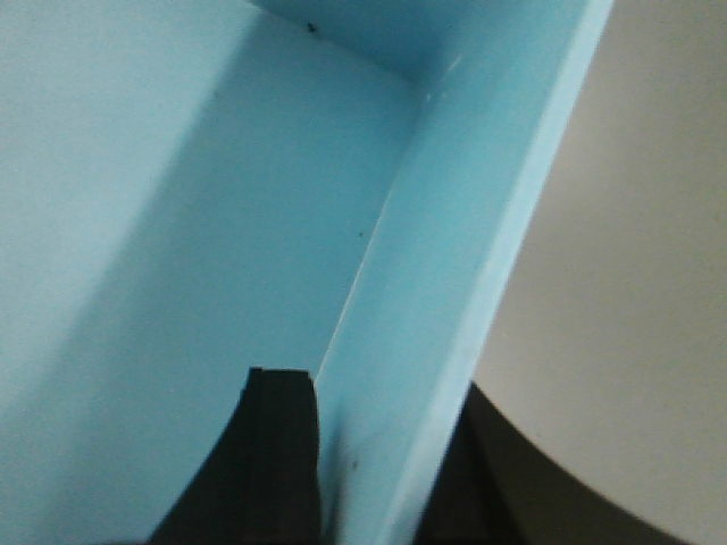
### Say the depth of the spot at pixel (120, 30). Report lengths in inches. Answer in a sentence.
From the viewpoint of this photo, the spot at pixel (120, 30) is 7.7 inches away.

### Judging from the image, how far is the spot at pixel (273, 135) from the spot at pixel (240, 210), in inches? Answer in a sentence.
The direct distance between the spot at pixel (273, 135) and the spot at pixel (240, 210) works out to 1.1 inches.

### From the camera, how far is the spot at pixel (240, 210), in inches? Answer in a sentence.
Seen from the camera, the spot at pixel (240, 210) lies at a depth of 7.2 inches.

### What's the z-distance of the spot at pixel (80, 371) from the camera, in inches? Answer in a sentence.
Seen from the camera, the spot at pixel (80, 371) lies at a depth of 6.8 inches.

